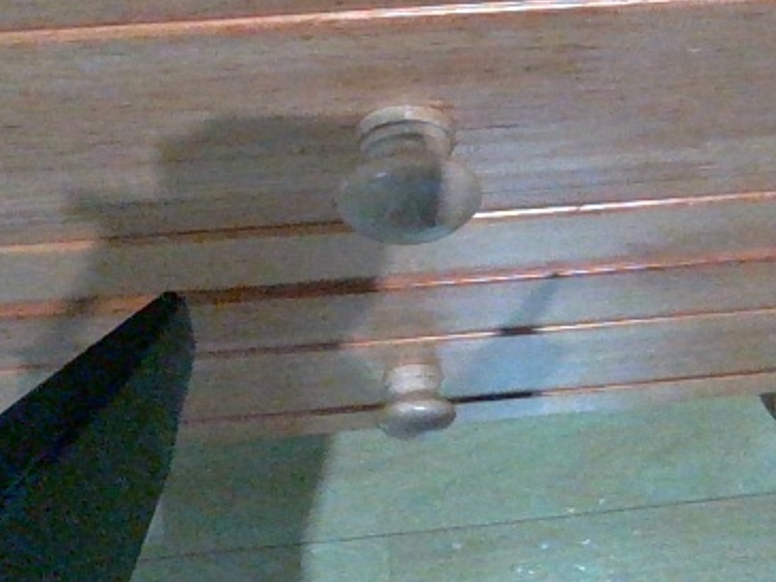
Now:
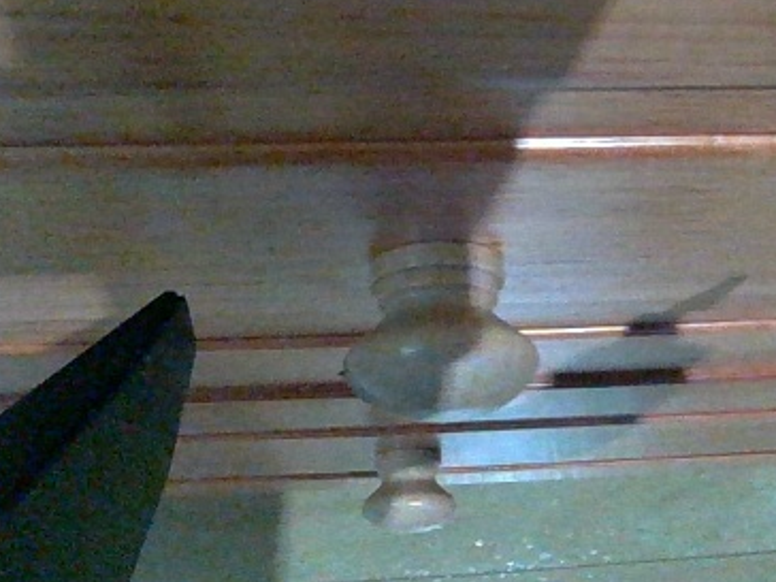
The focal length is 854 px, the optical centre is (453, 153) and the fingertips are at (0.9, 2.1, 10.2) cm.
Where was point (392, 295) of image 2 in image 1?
[370, 146]
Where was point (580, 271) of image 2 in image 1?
[517, 136]
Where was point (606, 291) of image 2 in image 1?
[542, 159]
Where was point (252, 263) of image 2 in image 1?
[269, 135]
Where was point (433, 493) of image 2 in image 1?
[434, 399]
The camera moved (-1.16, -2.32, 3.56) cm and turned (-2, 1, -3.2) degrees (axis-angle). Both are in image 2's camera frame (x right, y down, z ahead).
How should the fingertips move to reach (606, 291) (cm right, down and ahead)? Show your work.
In image 1: (542, 159)
Lens distortion: small
Without the rotation = (542, 159) rotated by (2, -1, 3.2) degrees = (527, 134)
Disparity in y = 134 - 291 = -157 px
Pixels from centre = 134 - 153 = -19 px
Depth = (focal length * move down - pixels from centre * move ahead) / disparity = (854 * (-2.32) - (-19) * 3.56) / (-157) = (-1981.28 - (-67.64)) / (-157) = -1913.64 / (-157) = 12.2 cm
Right of the camera = (x - centre x) * depth / focal length = (606 - 453) * 12.2 / 854 = 2.2 cm
Down from the camera = (y - centre y) * depth / focal length = (291 - 153) * 12.2 / 854 = 2.0 cm
Offset = (right, down, depth) - fingertips = (2.2, 2.0, 12.2) - (0.9, 2.1, 10.2) = (1.3, -0.1, 2.0) cm
Between the fingers? no
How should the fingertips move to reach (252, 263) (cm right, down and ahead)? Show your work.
In image 1: (269, 135)
Lens distortion: small
Without the rotation = (269, 135) rotated by (2, -1, 3.2) degrees = (255, 94)
Disparity in y = 94 - 263 = -169 px
Pixels from centre = 94 - 153 = -59 px
Depth = (focal length * move down - pixels from centre * move ahead) / disparity = (854 * (-2.32) - (-59) * 3.56) / (-169) = (-1981.28 - (-210.04)) / (-169) = -1771.24 / (-169) = 10.5 cm
Right of the camera = (x - centre x) * depth / focal length = (252 - 453) * 10.5 / 854 = -2.5 cm
Down from the camera = (y - centre y) * depth / focal length = (263 - 153) * 10.5 / 854 = 1.4 cm
Offset = (right, down, depth) - fingertips = (-2.5, 1.4, 10.5) - (0.9, 2.1, 10.2) = (-3.4, -0.7, 0.3) cm
Between the fingers? maybe
